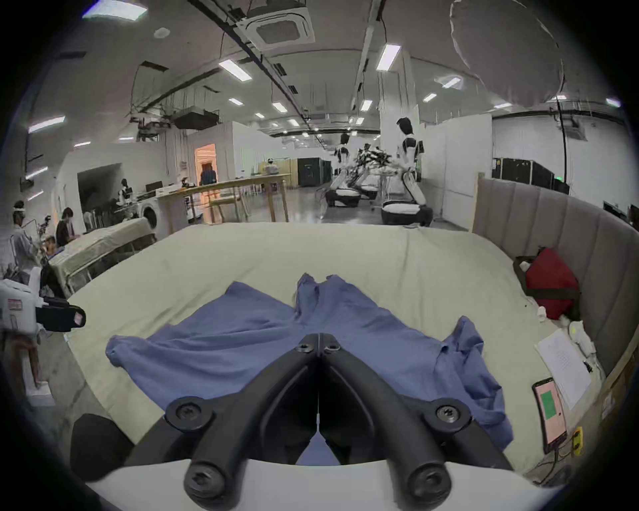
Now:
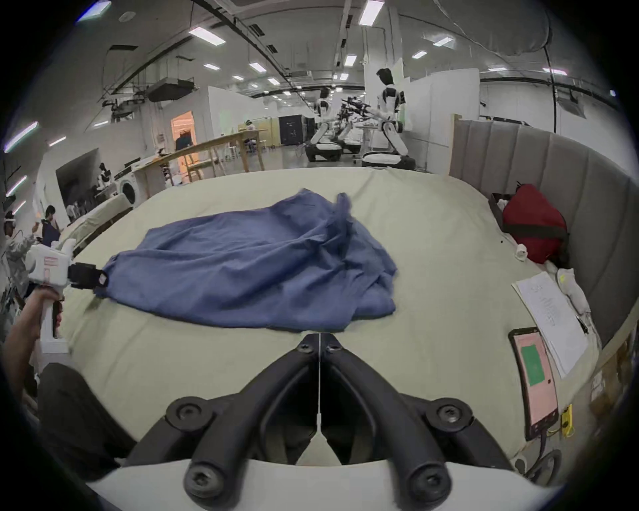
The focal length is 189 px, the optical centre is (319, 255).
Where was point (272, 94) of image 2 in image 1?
[290, 134]
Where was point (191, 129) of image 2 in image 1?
[212, 161]
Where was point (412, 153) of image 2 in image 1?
[429, 202]
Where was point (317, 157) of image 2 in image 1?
[336, 202]
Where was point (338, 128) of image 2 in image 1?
[355, 173]
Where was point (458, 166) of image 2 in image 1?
[482, 224]
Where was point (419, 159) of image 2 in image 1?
[435, 206]
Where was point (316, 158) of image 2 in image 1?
[335, 203]
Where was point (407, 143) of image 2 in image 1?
[425, 192]
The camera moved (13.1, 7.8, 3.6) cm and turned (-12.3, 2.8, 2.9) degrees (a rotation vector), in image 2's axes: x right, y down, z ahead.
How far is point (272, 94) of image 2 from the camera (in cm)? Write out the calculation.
In image 1: (290, 134)
Lens distortion: too large to triangulate
Depth ≈ 559.2 cm
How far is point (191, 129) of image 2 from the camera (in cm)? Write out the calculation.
In image 1: (212, 161)
Lens distortion: too large to triangulate
Depth ≈ 491.8 cm
